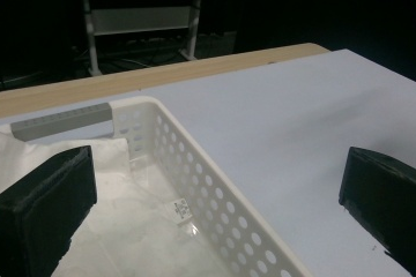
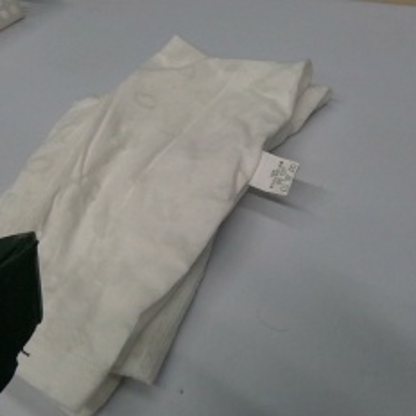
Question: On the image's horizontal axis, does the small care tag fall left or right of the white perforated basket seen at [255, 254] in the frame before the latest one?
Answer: left

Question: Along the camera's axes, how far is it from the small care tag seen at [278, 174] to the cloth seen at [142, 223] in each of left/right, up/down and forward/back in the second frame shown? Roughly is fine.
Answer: 7 centimeters left, 3 centimeters down, 0 centimeters back

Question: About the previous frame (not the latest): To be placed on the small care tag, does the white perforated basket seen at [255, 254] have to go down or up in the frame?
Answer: up

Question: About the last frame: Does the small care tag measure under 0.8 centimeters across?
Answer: no

